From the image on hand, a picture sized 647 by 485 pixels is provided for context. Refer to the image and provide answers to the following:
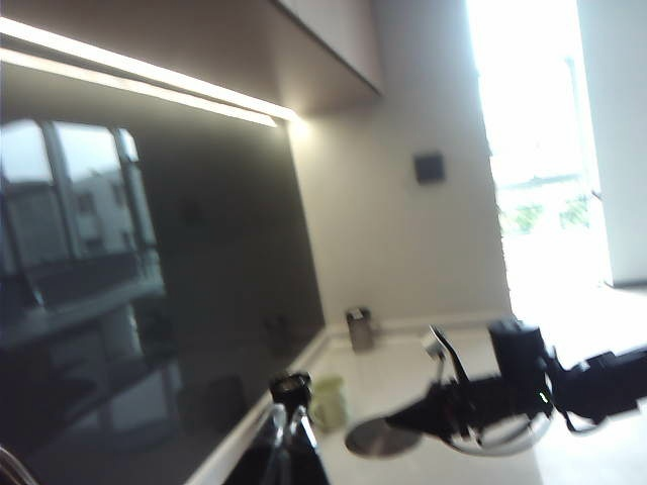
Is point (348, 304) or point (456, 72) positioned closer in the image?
point (456, 72)

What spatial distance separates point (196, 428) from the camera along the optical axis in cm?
87.6

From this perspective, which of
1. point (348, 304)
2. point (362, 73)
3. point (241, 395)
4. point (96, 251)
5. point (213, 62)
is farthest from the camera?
point (348, 304)

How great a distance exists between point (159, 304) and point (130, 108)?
0.354 meters

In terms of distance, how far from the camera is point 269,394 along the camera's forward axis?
1.148m

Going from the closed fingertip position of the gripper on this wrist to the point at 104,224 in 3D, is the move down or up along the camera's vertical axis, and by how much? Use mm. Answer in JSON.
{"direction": "up", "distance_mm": 68}

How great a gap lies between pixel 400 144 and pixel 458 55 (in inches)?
11.69

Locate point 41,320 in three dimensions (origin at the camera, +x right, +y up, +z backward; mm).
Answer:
(-384, -102, -610)

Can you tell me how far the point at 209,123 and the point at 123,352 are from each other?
0.558 m

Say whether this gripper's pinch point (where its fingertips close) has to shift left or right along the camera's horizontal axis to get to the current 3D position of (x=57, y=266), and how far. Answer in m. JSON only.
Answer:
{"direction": "left", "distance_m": 0.374}

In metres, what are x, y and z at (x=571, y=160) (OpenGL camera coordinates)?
(1.874, 0.655, -3.608)

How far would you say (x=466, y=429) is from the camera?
0.556m

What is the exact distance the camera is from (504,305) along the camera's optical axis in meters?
1.395

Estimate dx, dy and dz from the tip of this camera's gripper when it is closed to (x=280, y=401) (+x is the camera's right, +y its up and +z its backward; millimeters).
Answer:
(-107, -320, -946)

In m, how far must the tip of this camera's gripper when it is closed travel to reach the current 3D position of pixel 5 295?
0.617

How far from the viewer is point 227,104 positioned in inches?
45.35

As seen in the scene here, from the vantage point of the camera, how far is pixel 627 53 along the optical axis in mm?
3250

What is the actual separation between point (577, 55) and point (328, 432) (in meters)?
3.586

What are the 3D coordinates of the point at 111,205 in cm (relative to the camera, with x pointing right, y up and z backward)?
(-35.9, 6.2, -75.1)

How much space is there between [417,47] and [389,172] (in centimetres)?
36.9

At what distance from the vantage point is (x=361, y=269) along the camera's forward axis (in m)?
1.514

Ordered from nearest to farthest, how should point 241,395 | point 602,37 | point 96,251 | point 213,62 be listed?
point 96,251
point 213,62
point 241,395
point 602,37

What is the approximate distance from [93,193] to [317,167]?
0.868 meters

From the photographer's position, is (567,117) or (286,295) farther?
(567,117)

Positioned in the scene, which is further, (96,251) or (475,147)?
(475,147)

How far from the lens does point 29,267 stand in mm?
604

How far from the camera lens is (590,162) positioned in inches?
137.96
